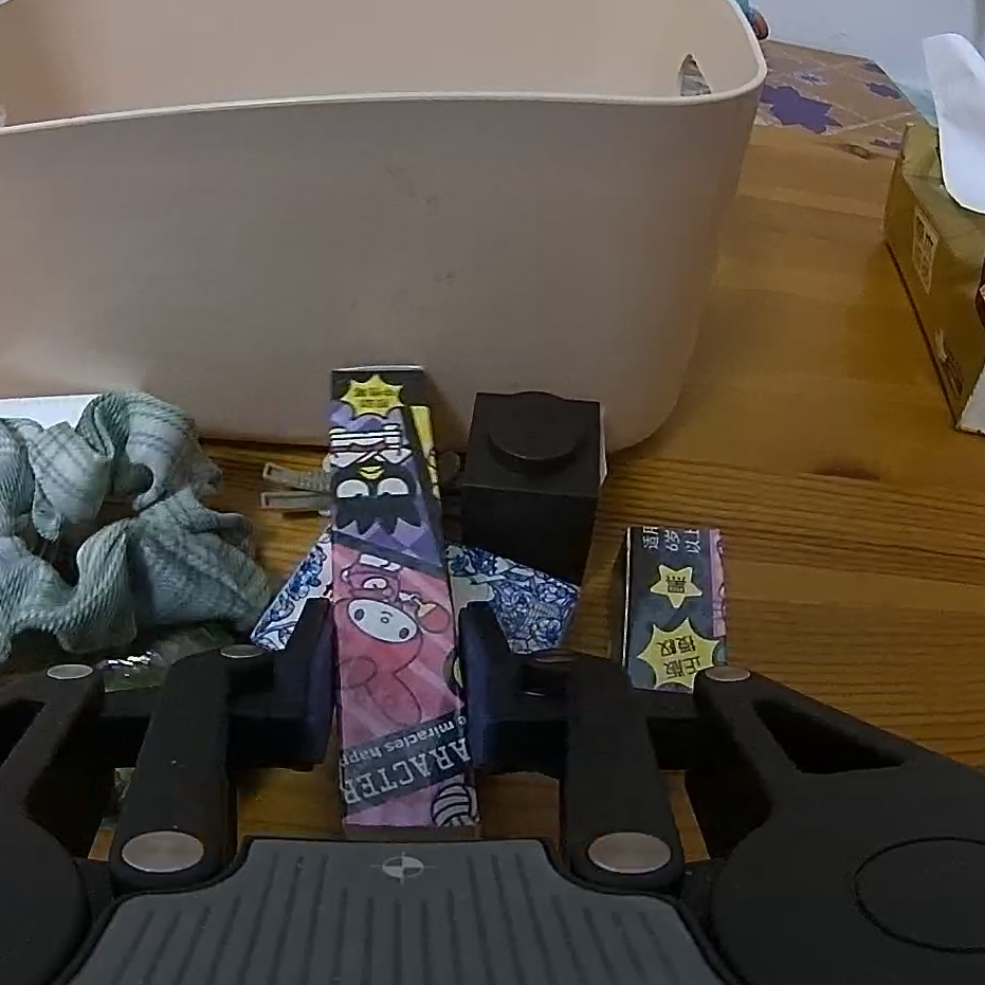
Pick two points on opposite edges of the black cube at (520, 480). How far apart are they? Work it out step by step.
True span ~ 3.2 cm
Opposite edges: (461, 469), (599, 495)
Span in the image = sqrt((599 - 461)**2 + (495 - 469)**2) = 140 px
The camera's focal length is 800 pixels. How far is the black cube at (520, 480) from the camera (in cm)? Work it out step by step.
Depth = focal length * true span / span in the image = 800 * 3.2 / 140 = 18.3 cm
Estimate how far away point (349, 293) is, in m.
0.187
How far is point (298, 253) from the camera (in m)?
0.178
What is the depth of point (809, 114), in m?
0.409
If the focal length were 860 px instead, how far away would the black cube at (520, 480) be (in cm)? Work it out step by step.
Depth = focal length * true span / span in the image = 860 * 3.2 / 140 = 19.7 cm
